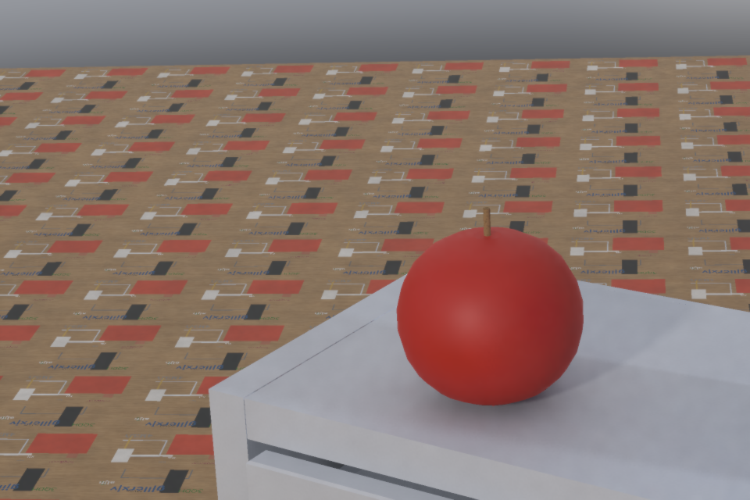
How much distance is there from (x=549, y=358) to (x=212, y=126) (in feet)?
13.654

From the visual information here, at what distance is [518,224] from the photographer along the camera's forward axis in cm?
403.2

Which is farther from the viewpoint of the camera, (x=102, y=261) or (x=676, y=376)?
(x=102, y=261)

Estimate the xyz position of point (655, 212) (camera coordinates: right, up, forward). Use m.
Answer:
(0.576, 0.078, 4.062)

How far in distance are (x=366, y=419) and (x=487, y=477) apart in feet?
0.181

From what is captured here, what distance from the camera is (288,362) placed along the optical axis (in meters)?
0.765

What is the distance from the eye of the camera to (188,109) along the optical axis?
4965 mm

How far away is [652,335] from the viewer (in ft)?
2.534

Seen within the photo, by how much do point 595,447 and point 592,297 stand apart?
140mm

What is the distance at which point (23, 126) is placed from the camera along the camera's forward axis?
4.901m

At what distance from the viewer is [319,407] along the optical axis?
725mm

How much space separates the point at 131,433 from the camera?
10.451 ft

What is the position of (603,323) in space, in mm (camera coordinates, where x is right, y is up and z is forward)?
(91, -29, 786)

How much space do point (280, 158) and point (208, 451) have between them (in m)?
1.531

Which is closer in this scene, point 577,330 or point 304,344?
point 577,330

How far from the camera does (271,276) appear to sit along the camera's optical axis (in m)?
3.825

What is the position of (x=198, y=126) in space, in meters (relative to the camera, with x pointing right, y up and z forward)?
(-0.430, 0.302, 4.822)

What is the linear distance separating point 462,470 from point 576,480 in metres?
0.045

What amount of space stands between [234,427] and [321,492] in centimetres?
5.0

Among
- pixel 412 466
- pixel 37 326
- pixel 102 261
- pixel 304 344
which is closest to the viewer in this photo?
pixel 412 466

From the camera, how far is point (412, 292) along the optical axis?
70.2 centimetres

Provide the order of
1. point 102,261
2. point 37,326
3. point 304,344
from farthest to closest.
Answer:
point 102,261 → point 37,326 → point 304,344

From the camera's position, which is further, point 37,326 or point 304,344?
point 37,326
